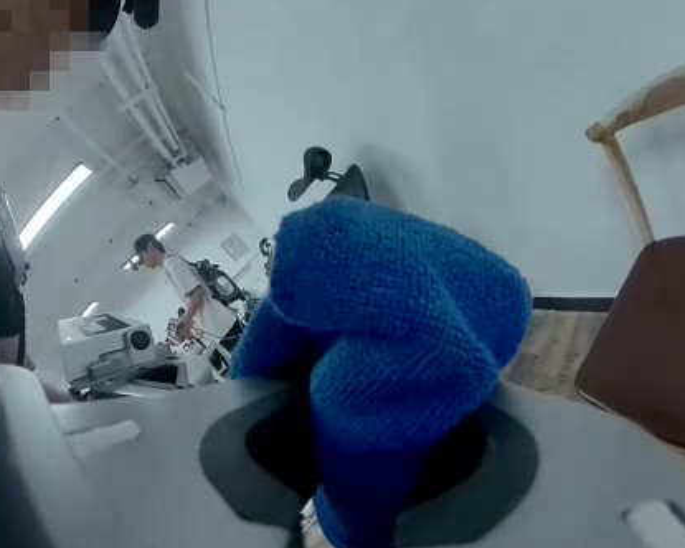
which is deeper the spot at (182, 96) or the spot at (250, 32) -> spot at (182, 96)
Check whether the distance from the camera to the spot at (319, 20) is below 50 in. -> yep
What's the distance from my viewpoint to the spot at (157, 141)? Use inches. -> 92.6
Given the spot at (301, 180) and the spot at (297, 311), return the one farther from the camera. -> spot at (301, 180)
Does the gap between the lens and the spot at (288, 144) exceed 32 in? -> yep
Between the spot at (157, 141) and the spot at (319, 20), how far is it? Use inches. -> 111.1
